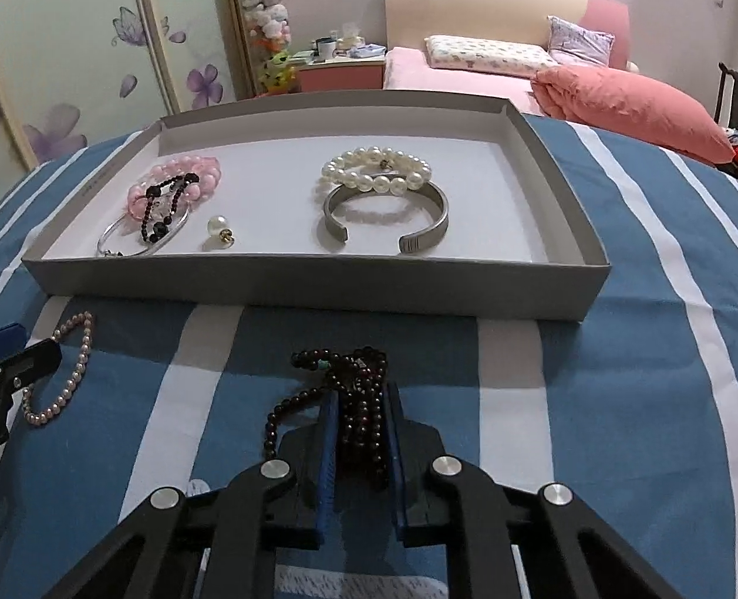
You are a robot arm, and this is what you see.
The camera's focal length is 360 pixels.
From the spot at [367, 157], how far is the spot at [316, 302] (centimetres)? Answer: ~12.8 centimetres.
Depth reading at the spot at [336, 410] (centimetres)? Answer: ~10.5 centimetres.
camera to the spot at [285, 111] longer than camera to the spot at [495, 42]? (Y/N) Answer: N.
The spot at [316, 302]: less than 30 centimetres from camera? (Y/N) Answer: Y.
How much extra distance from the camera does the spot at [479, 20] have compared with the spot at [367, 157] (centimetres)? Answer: ~126.0 centimetres.
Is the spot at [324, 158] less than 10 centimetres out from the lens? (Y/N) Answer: N.
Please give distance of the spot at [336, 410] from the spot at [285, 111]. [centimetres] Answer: ~27.0 centimetres.
